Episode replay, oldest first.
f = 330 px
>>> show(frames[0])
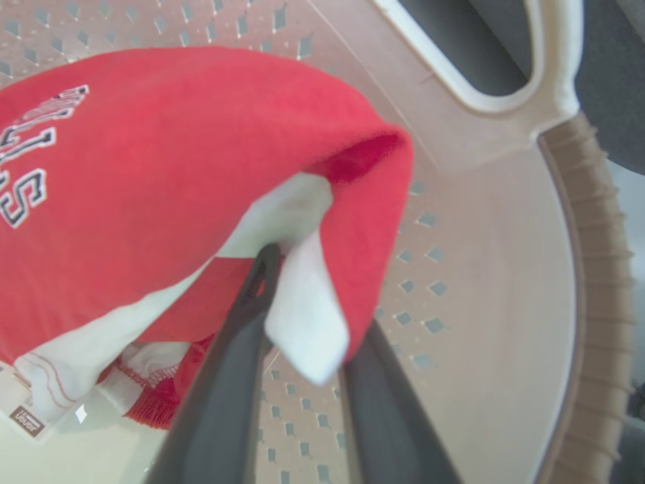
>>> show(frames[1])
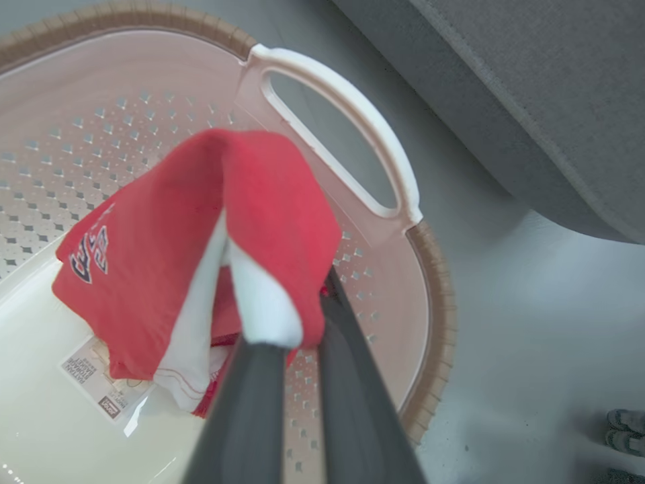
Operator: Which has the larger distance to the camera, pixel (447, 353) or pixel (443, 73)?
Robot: pixel (443, 73)
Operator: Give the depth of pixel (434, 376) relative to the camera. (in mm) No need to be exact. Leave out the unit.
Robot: 136
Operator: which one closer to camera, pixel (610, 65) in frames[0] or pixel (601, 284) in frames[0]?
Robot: pixel (601, 284) in frames[0]
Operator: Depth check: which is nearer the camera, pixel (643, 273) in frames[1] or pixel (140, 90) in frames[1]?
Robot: pixel (140, 90) in frames[1]
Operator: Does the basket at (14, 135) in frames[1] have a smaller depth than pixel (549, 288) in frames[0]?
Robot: no
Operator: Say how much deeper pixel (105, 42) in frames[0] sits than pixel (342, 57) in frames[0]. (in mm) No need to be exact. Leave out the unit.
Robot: 41
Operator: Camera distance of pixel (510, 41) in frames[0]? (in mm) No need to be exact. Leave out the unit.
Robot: 231
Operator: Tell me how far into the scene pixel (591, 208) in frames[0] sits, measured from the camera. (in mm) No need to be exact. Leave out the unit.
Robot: 79
